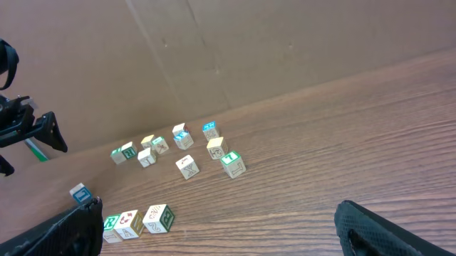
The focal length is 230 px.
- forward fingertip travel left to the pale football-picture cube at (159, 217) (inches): 7
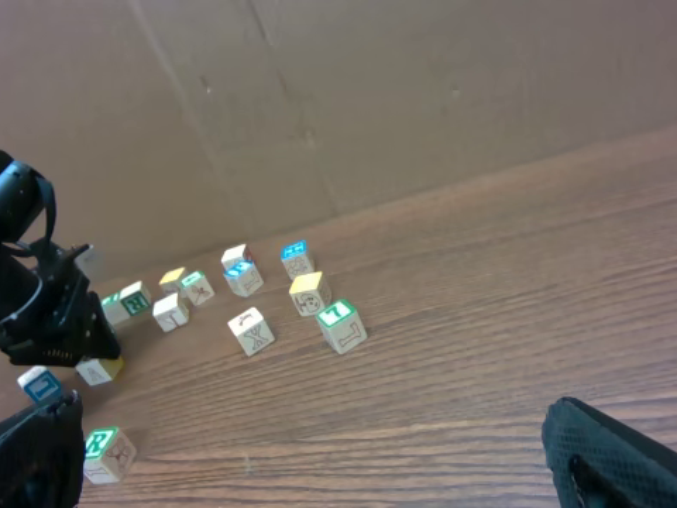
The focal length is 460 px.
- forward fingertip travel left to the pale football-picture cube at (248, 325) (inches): 11
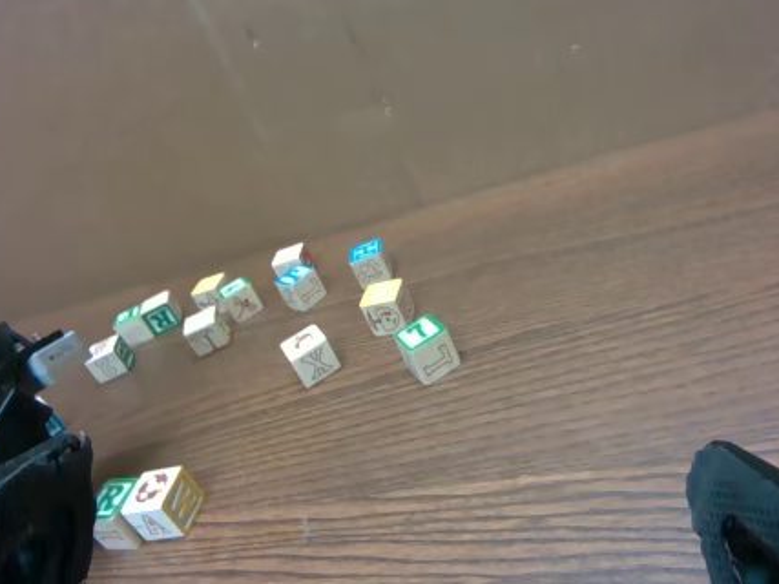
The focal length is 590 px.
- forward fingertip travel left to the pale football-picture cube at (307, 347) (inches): 11
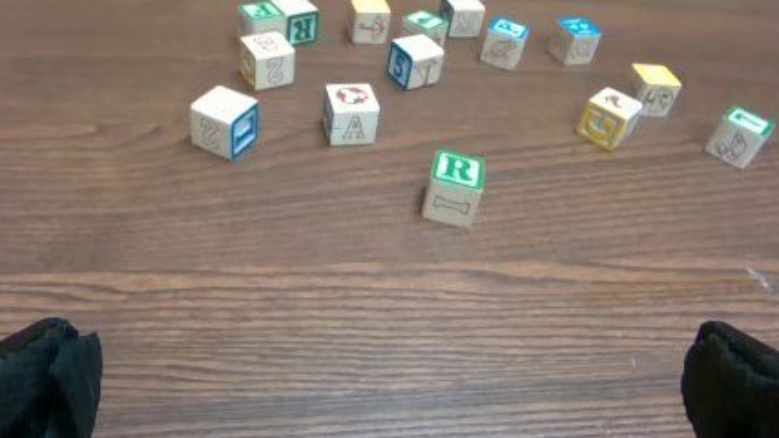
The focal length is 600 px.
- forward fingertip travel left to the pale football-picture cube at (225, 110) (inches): 10
